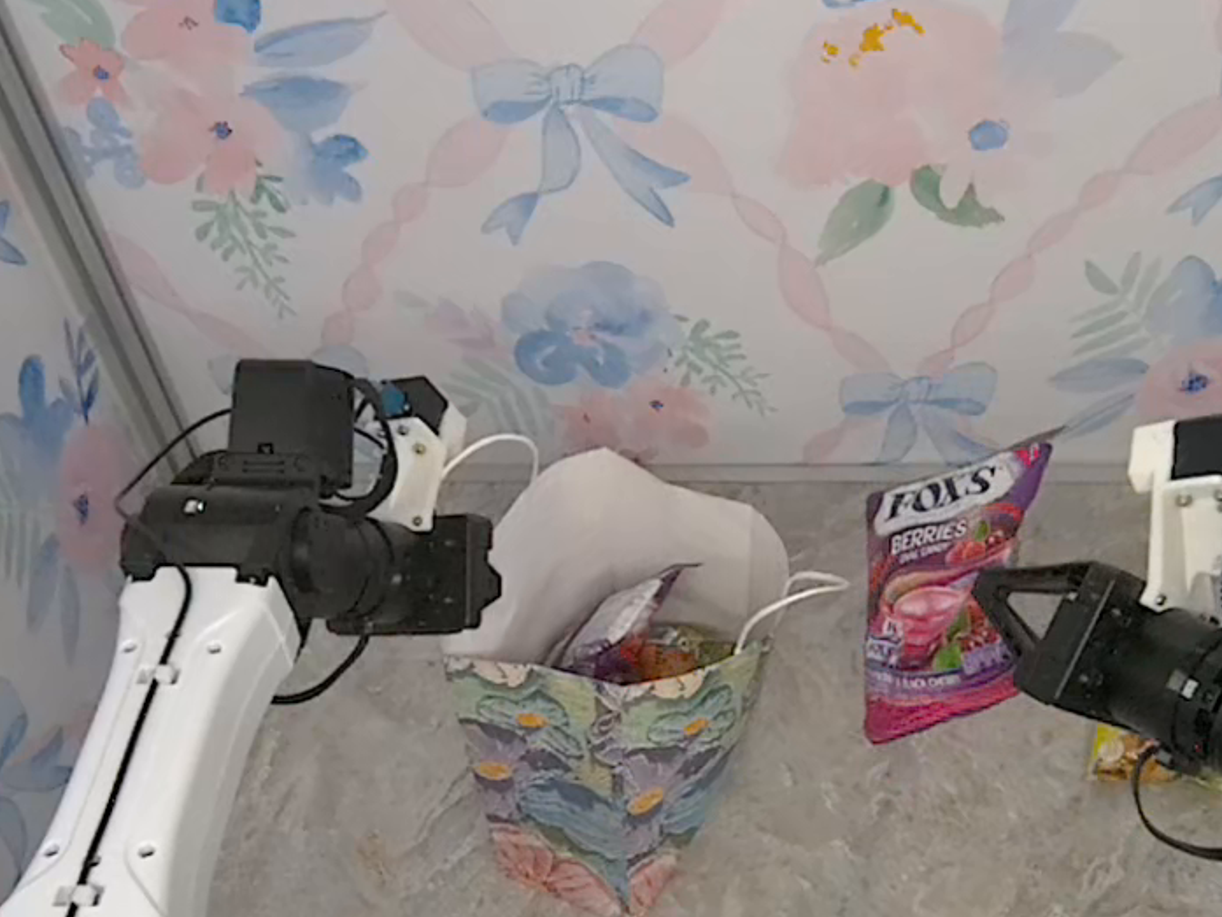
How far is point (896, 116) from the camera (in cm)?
99.9
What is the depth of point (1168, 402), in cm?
121.8
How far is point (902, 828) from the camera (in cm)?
100.2
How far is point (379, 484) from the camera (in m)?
0.72
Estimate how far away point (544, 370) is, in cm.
118.0
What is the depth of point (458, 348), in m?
1.16
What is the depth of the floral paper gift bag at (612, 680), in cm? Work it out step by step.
Edges: (546, 888), (677, 471)
Actual size ≈ 31.8 cm
Apparent size = √((677 - 546)² + (888 - 471)²) = 437 px
Focal length ≈ 1310 px
Distance = focal length × actual size / apparent size = 1310 × 31.8 / 437 = 95.3 cm
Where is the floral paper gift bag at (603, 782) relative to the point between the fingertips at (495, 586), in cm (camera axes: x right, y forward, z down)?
7.1, -1.2, 12.4
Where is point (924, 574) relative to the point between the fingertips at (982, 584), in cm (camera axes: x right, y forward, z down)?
-2.4, 3.7, -0.6
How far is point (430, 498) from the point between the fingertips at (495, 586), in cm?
10.8
